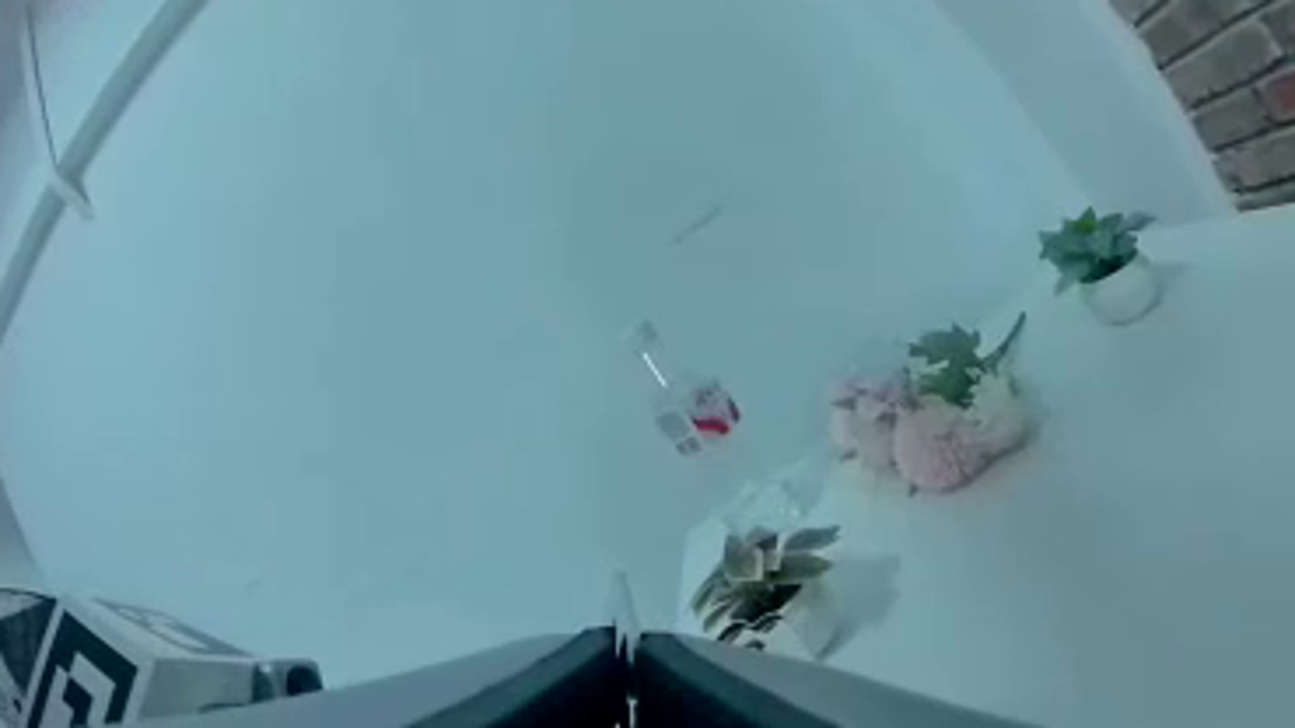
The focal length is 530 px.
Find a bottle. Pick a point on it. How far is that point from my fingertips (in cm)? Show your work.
Where the fingertips would meet: pixel (592, 631), depth ≈ 10.7 cm
Bottle: pixel (691, 404), depth ≈ 43.1 cm
Ahead = object depth - fingertip depth = 43.1 - 10.7 = 32.4 cm
Right of the fingertips ≈ 6.0 cm
Down from the fingertips ≈ -3.4 cm
Distance = √(ahead² + right² + down²) = √(32.4² + 6.0² + (-3.4)²) = 33.1 cm
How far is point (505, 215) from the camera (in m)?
0.73
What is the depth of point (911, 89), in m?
0.61
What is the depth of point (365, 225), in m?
0.77
